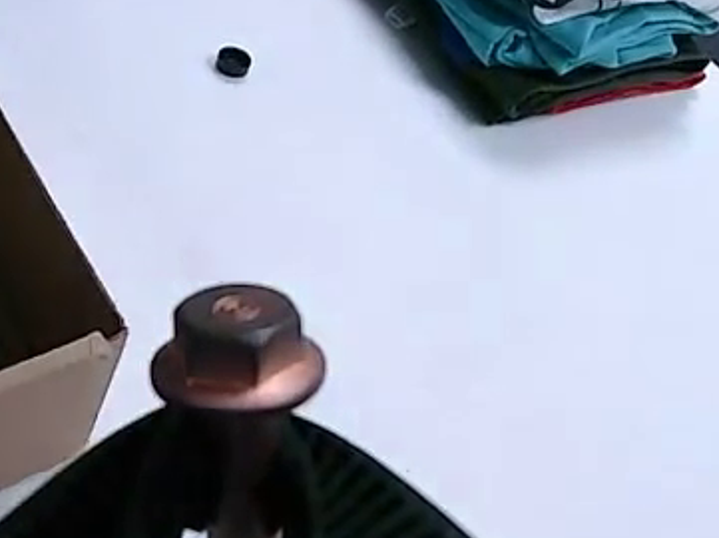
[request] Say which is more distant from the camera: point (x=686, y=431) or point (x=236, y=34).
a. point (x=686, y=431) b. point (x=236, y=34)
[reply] b
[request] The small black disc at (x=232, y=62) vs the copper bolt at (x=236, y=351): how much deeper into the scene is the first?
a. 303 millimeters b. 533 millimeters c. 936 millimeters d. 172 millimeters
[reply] a
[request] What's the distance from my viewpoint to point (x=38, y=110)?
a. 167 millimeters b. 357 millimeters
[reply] b
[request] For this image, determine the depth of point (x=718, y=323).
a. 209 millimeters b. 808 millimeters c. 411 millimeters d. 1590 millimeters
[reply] c
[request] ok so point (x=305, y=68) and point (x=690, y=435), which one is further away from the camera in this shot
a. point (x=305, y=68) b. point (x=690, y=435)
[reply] a
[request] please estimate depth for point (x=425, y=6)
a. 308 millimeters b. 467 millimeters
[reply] b
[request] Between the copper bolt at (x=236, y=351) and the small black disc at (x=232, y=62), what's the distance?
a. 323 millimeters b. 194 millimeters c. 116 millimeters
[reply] a
